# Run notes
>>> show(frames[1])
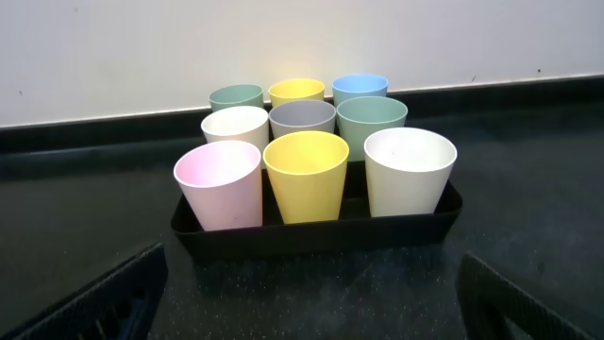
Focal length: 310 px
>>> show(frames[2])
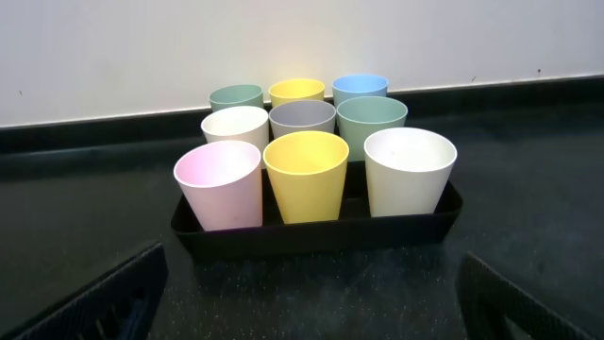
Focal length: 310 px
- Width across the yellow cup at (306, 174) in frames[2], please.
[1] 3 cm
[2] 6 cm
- [2] 6 cm
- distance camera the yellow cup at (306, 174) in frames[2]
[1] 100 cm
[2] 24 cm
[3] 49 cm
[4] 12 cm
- [2] 24 cm
